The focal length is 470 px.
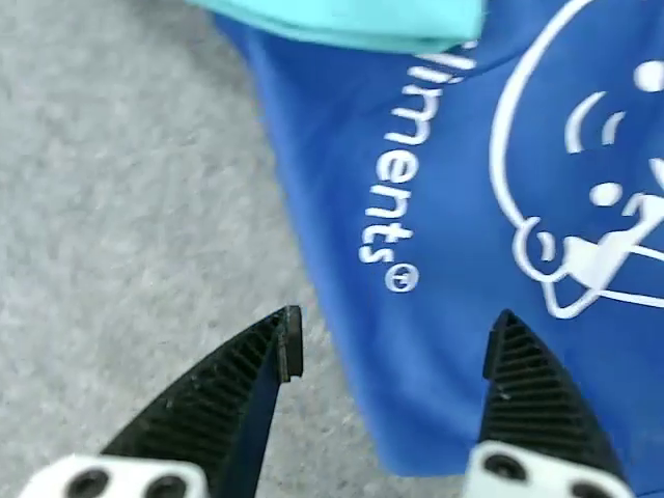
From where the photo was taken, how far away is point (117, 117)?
0.188 meters

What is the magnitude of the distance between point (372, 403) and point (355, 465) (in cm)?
3.3

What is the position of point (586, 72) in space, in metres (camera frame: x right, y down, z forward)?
(0.100, -0.064, 0.177)

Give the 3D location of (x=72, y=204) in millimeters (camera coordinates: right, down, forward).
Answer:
(-102, -16, 196)

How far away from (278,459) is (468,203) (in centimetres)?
14.2

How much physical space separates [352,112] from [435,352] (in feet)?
0.347

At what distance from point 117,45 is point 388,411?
0.187m

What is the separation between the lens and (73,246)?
0.199m

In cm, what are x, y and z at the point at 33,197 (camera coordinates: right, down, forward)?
(-11.8, -1.9, 19.5)

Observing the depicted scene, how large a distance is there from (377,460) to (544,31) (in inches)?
7.46

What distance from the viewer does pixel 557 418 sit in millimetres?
85

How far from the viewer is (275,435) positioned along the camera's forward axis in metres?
0.214

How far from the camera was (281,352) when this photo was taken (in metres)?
0.118

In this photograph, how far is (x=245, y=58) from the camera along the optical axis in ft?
0.595

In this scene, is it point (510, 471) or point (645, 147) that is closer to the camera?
point (510, 471)

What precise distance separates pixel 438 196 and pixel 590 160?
0.195ft

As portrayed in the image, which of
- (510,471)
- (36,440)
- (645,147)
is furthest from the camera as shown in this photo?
(36,440)

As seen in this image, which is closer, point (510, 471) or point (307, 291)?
point (510, 471)

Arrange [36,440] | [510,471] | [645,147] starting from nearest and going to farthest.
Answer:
[510,471], [645,147], [36,440]

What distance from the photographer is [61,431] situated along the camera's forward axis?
0.718ft

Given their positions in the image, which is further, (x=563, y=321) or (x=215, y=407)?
(x=563, y=321)

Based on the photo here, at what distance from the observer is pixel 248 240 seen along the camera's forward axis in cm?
19.6

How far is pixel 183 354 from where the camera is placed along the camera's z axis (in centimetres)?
20.8
